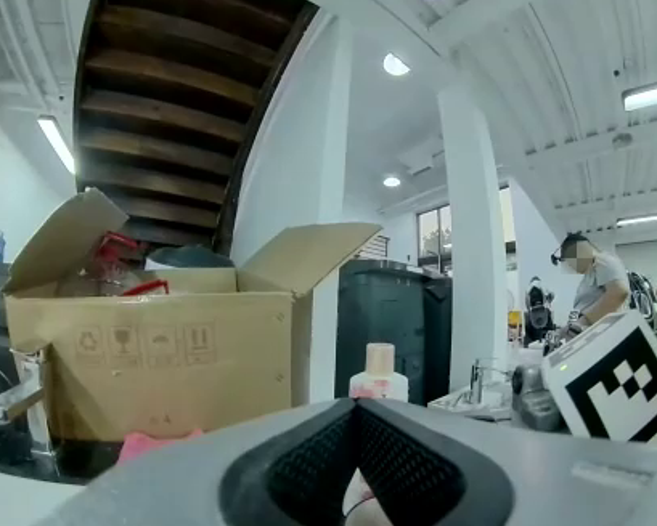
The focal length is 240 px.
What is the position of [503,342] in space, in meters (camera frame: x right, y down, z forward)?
(0.884, 0.392, 1.009)

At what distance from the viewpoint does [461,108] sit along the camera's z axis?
127.0 cm

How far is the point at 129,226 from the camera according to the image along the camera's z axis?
5.803 ft

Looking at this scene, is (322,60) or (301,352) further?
(322,60)

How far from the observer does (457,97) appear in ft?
4.274

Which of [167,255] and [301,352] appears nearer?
[301,352]

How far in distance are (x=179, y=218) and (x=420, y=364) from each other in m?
2.060

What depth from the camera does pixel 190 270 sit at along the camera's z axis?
0.812m

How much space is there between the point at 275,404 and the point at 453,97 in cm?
188.4

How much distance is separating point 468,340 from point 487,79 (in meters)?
1.905

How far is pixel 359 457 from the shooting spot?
8.7cm

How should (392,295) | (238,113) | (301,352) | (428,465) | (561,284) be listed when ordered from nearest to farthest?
(428,465)
(301,352)
(392,295)
(238,113)
(561,284)

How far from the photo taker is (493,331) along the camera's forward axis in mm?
963

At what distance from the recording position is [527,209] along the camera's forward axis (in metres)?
4.751

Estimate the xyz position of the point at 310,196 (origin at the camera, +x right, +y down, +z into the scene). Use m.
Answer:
(-0.065, -0.241, 0.866)

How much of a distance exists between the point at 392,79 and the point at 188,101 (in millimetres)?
3251

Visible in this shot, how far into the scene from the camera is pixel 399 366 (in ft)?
3.270
